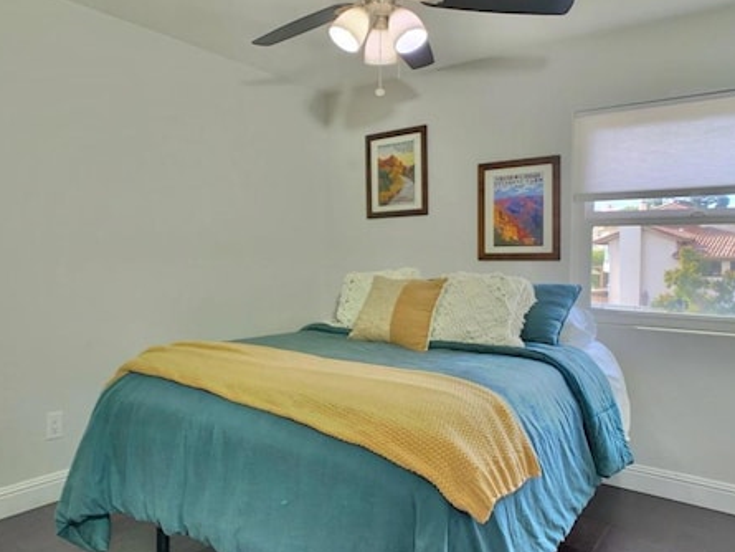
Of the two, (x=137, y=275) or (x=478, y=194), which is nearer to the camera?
(x=137, y=275)

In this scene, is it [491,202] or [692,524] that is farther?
[491,202]

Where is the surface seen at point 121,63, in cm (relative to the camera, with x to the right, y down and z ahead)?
(-129, -110, 280)

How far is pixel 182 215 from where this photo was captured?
312 cm

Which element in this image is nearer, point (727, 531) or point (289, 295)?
point (727, 531)

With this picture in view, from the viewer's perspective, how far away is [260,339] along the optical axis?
2.63 m

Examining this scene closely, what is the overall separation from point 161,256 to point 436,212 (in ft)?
5.73

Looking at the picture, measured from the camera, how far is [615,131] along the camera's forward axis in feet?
9.79

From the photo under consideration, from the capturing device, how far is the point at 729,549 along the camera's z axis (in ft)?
7.45

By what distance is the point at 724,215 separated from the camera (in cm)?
271

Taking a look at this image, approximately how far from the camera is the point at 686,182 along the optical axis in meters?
2.79

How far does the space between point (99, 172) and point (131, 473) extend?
1.60 metres

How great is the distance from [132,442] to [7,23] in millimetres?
1955

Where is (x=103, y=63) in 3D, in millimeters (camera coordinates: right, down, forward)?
(-1348, -1077, 2727)

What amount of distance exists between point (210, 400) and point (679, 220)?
2.43m

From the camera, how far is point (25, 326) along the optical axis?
243 centimetres

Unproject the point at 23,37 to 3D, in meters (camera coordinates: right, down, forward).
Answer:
(-1.57, -1.09, 2.43)

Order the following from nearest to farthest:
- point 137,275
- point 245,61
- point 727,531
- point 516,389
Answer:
1. point 516,389
2. point 727,531
3. point 137,275
4. point 245,61

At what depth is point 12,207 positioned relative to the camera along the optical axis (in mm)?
2394

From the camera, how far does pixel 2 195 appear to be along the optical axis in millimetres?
2363

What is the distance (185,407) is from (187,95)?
2081mm

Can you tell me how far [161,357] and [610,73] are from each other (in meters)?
2.65

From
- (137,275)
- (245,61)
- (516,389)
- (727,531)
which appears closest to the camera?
(516,389)
